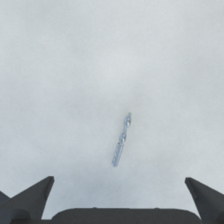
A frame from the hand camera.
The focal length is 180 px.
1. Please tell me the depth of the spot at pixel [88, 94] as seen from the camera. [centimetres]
19.9 cm
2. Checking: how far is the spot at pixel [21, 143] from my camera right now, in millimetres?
216 mm
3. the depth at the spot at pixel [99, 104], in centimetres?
20.2 cm
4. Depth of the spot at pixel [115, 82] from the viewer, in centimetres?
19.5 cm
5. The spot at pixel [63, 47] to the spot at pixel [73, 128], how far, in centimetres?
8.4 cm
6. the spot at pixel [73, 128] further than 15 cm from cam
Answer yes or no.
Yes
